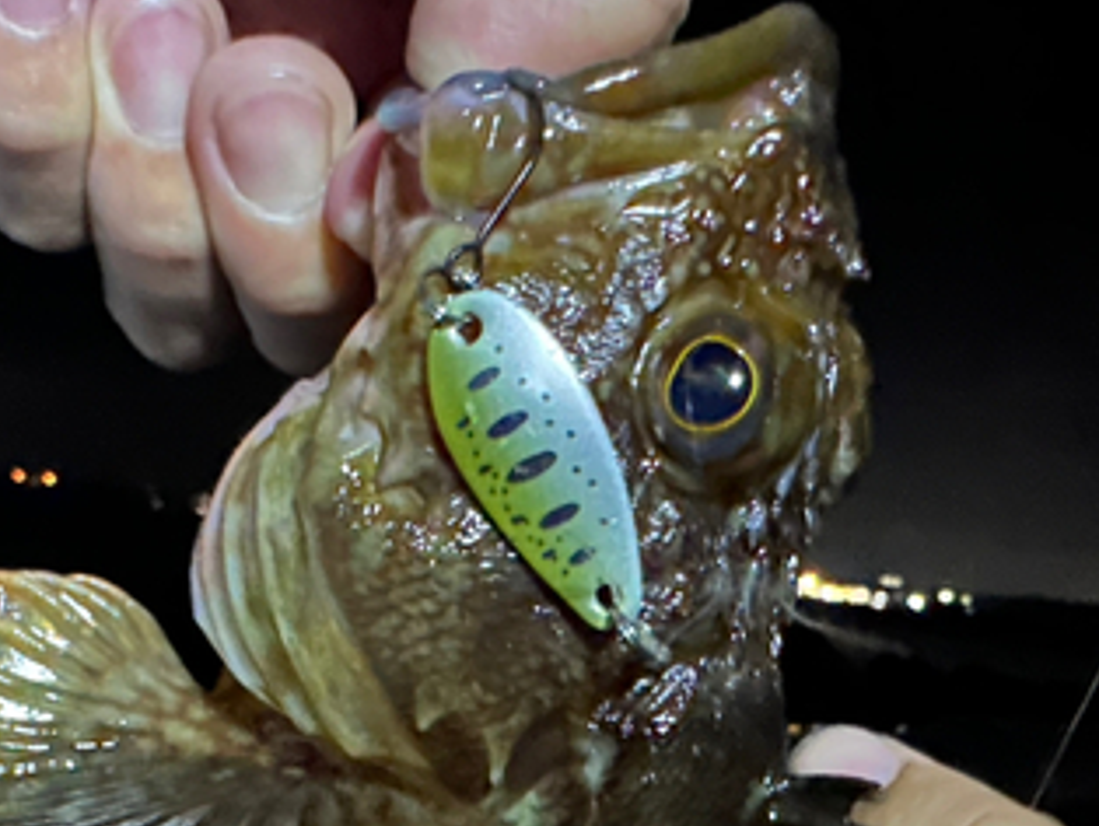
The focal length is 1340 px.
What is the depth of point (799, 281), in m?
0.119
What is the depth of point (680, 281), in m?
0.116
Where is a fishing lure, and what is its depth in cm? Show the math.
Position in the image: (530, 432)
Opposite edges: (509, 75), (600, 628)
Apparent size = sqrt((600 - 509)**2 + (628 - 75)**2) = 560 px
Real size ~ 4.6 cm
Depth = focal length * real size / apparent size = 1340 * 4.6 / 560 = 11.0 cm
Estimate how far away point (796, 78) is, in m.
0.116
